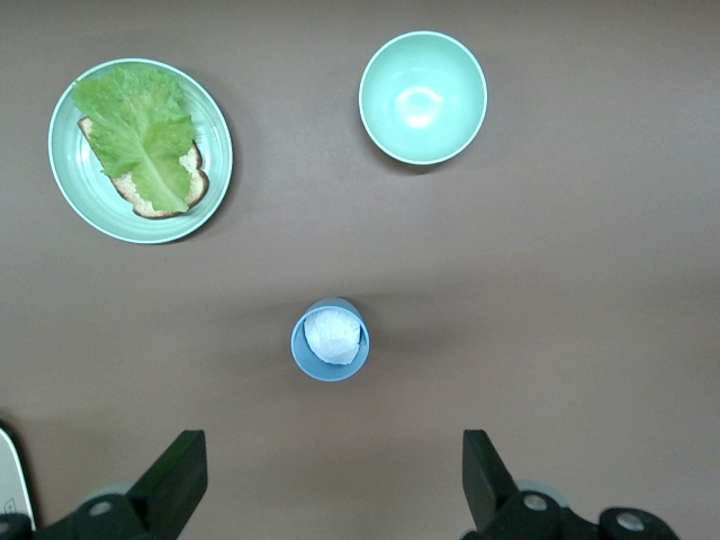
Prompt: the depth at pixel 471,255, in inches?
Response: about 21.1 in

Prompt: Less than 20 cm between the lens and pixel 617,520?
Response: yes

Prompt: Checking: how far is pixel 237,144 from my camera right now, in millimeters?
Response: about 508 mm

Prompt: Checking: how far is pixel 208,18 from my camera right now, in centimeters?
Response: about 48.8 cm

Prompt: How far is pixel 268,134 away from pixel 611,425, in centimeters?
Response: about 57.7 cm

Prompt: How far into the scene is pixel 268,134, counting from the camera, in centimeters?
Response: about 50.8 cm

